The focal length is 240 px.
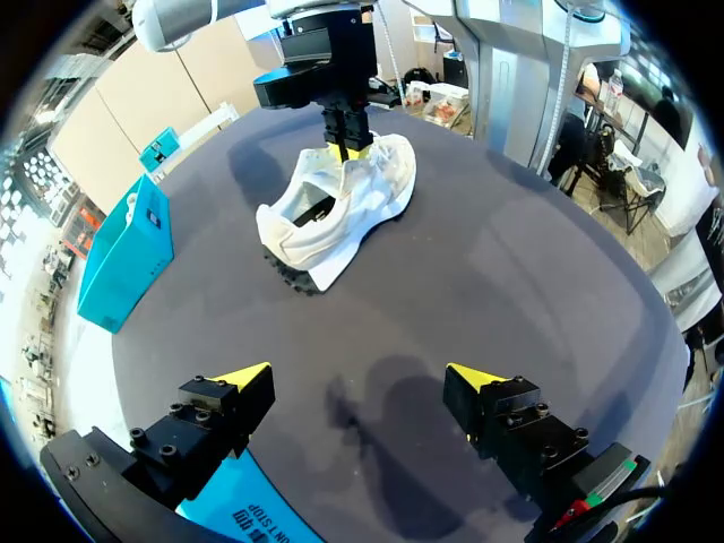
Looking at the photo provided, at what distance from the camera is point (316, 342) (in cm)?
27.3

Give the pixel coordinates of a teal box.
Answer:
(126, 255)

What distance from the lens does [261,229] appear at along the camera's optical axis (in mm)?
229

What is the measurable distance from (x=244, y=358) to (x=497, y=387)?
0.979 feet

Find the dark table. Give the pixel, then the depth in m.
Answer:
(533, 283), 0.250 m

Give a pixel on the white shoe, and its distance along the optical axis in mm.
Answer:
(339, 209), 249 mm

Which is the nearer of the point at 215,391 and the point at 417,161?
the point at 215,391

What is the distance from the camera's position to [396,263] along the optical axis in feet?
0.991

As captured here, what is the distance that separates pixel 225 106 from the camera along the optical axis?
1255 millimetres

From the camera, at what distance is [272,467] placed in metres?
0.203

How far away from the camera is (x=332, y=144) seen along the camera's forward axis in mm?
256

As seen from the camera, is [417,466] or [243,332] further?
[243,332]

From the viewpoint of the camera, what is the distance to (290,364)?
0.868 feet

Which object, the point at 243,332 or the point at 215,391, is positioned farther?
the point at 243,332

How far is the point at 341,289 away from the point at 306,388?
129 millimetres

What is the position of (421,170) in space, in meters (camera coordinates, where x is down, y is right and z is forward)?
(-0.185, 0.107, 0.378)

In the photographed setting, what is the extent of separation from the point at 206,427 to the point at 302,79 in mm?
210

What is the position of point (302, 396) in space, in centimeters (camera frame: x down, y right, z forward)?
(13.7, -6.6, 24.4)

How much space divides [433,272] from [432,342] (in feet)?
0.287

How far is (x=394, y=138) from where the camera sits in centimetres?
32.8
